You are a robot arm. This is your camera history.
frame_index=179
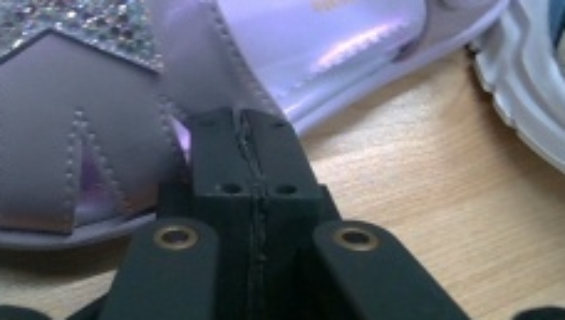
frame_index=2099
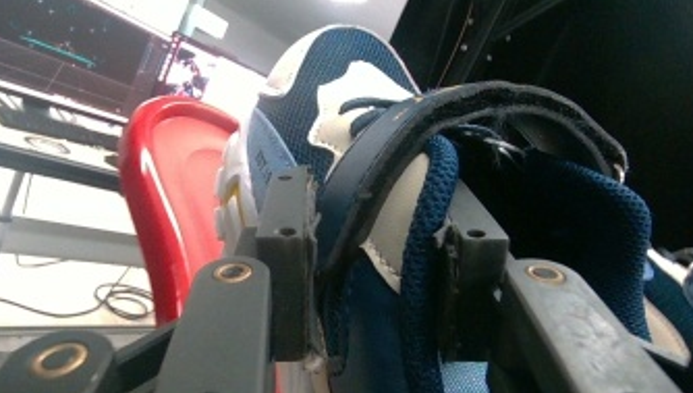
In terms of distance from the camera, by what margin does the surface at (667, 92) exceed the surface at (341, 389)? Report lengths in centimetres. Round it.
111 centimeters
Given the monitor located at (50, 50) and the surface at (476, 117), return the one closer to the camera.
the surface at (476, 117)
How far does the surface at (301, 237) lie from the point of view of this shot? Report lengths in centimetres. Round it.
8 centimeters
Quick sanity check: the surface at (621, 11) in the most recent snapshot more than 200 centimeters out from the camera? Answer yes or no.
no
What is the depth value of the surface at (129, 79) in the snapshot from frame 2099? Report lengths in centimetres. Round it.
155 centimeters
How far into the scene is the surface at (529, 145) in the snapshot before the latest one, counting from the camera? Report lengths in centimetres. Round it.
16 centimeters
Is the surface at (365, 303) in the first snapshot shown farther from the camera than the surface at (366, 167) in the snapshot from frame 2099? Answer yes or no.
no
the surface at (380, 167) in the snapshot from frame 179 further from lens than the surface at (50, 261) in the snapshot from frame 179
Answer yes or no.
yes
